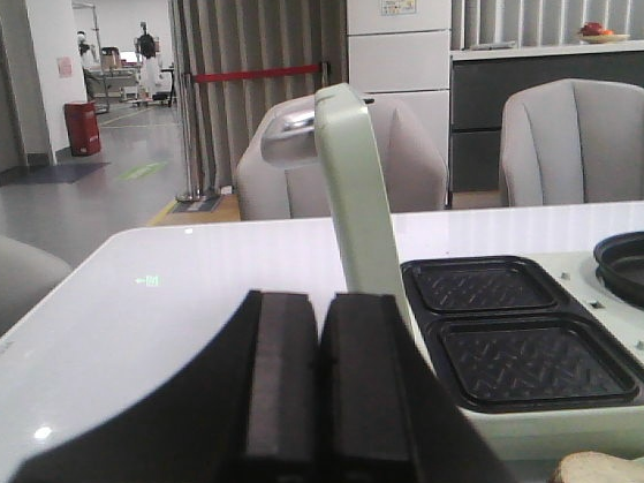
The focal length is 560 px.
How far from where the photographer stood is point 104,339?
1.948ft

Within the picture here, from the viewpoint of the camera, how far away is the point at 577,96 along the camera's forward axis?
136.5 centimetres

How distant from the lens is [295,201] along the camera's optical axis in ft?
4.483

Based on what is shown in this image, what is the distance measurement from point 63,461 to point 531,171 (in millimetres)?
1352

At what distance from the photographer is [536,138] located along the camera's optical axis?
131.9 cm

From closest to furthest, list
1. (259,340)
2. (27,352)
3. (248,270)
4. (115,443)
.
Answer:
1. (115,443)
2. (259,340)
3. (27,352)
4. (248,270)

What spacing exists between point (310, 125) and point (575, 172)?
1.192 metres

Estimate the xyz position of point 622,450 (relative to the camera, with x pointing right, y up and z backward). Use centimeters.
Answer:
(18.5, -12.8, -35.9)

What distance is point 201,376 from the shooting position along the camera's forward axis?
3.35 inches

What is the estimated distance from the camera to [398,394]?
8.4cm

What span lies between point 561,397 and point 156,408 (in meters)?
0.344

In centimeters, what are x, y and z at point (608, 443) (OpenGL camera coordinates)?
(17.5, -12.2, -35.6)

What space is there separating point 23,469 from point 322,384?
41 millimetres

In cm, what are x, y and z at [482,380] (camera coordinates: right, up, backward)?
(10.8, -9.4, -39.0)

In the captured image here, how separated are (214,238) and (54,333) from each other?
30.5 centimetres

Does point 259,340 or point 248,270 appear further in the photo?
point 248,270

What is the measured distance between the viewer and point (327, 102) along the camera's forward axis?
34.8cm

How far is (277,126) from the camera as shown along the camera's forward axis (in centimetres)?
37.5

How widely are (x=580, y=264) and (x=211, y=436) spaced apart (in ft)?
1.786

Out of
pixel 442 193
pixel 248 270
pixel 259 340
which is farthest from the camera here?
pixel 442 193

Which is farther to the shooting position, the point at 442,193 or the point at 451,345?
the point at 442,193

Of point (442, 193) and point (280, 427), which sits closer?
point (280, 427)

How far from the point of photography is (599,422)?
1.147ft
